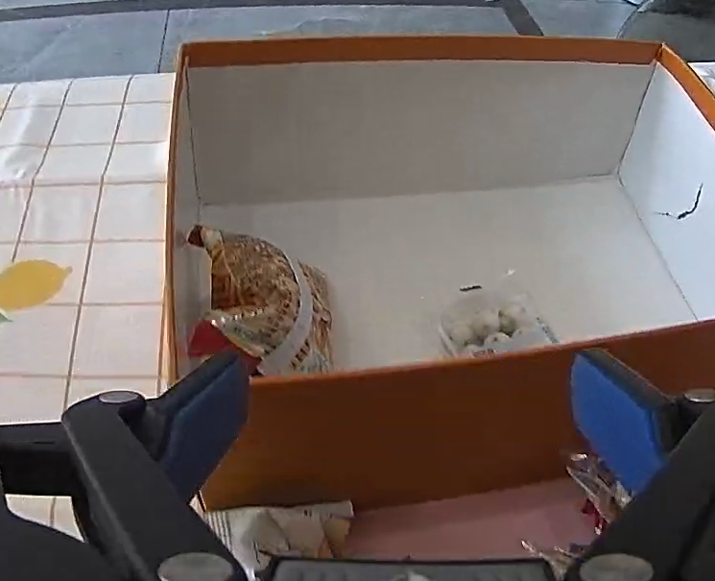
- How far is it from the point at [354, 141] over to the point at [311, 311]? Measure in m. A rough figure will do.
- 0.13 meters
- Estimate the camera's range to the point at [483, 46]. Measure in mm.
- 378 millimeters
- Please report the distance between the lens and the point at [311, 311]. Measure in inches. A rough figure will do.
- 13 inches
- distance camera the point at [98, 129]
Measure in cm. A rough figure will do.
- 48 centimeters
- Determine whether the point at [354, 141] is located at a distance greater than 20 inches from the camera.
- nope
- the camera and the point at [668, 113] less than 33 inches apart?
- yep
